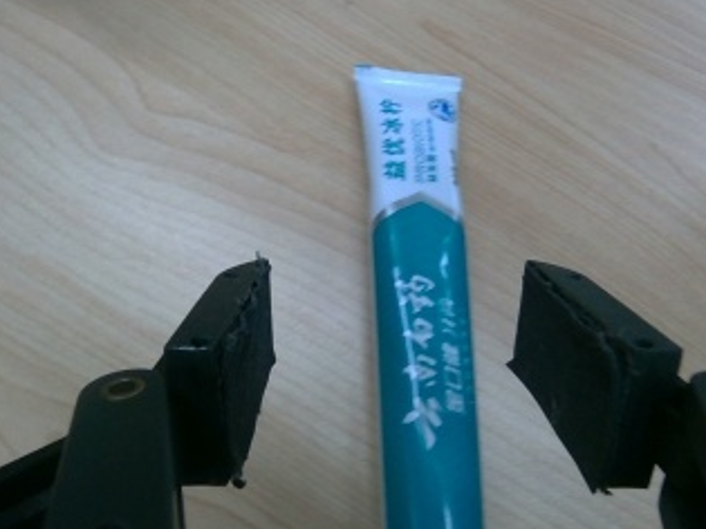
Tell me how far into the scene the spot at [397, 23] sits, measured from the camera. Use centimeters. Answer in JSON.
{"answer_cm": 22}
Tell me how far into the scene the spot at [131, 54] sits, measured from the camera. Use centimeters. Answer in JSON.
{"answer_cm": 21}
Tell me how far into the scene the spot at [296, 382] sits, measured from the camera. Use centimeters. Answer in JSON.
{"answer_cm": 17}
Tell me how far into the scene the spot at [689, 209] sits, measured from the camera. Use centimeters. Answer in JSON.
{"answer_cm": 21}
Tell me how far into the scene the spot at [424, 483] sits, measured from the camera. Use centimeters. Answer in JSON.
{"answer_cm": 14}
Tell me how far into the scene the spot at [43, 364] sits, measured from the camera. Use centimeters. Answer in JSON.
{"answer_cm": 16}
